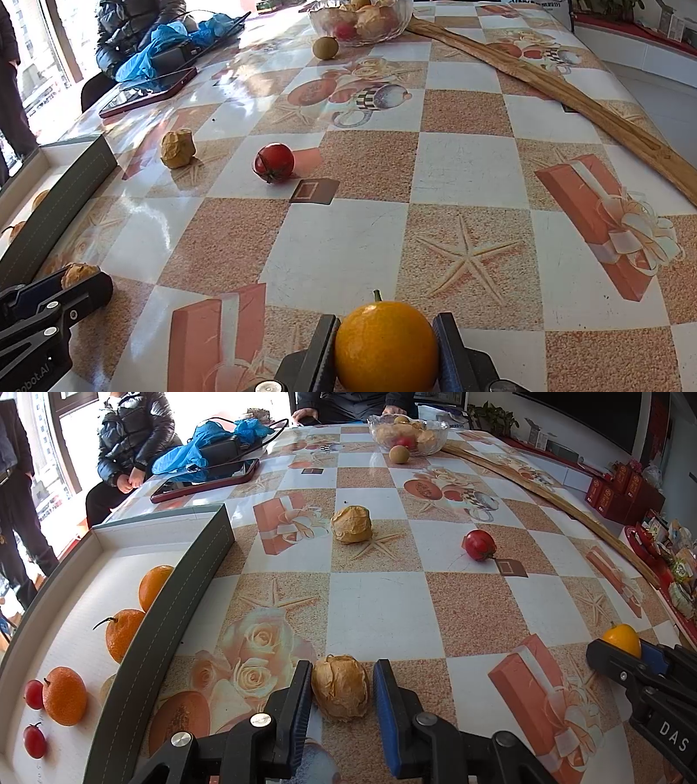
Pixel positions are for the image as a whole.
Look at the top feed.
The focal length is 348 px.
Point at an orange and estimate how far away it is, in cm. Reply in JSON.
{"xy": [385, 355], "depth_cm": 9.3}
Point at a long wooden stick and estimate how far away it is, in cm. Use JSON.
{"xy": [579, 98], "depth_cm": 21.8}
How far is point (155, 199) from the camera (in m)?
0.202
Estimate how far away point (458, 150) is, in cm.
20.0
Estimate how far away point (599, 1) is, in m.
1.363
